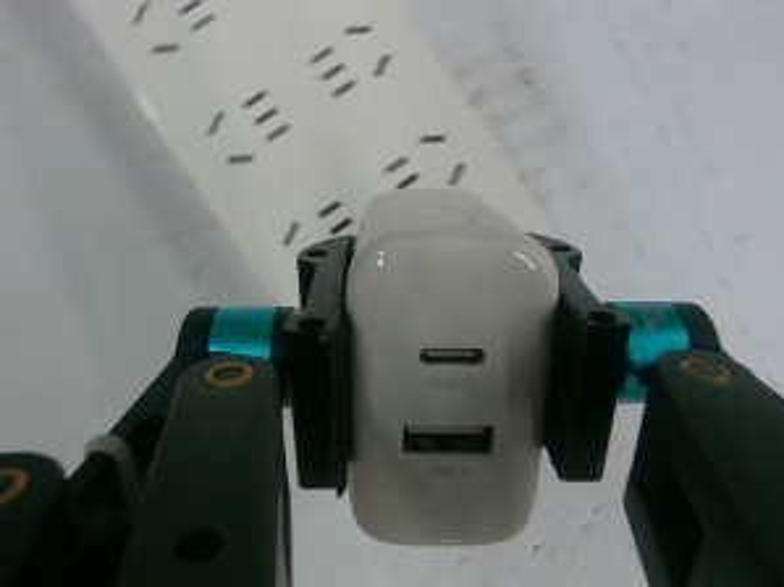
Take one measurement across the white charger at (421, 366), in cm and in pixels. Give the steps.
Physical span ≈ 3.2 cm
Edges: (352, 366), (546, 366)
Span in the image = 546 - 352 = 194 px
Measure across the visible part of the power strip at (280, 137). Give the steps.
Physical span ≈ 8.3 cm
Edges: (203, 192), (420, 41)
Span in the image = √((420 - 203)² + (192 - 41)²) = 264 px
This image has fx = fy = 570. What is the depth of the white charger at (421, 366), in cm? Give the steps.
Distance = focal length × physical span / span in the image = 570 × 3.2 / 194 = 9.4 cm
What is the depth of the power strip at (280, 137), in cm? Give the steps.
Distance = focal length × physical span / span in the image = 570 × 8.3 / 264 = 17.9 cm
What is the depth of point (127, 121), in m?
0.203
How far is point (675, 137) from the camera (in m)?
0.211
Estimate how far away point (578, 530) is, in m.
0.208
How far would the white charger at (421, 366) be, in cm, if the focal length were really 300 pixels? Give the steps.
Distance = focal length × physical span / span in the image = 300 × 3.2 / 194 = 4.9 cm
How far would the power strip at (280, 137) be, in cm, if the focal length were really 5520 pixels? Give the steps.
Distance = focal length × physical span / span in the image = 5520 × 8.3 / 264 = 173.5 cm
